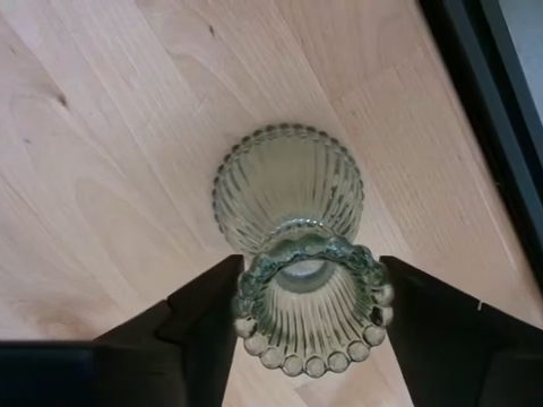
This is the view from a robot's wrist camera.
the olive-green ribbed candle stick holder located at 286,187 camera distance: 15.5 centimetres
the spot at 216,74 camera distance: 15.8 centimetres
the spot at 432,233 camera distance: 18.4 centimetres
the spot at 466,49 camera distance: 15.6 centimetres
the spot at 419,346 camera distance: 8.0 centimetres
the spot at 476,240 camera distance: 18.6 centimetres
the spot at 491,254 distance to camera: 18.9 centimetres
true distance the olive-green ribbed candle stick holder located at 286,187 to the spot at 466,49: 9.8 centimetres
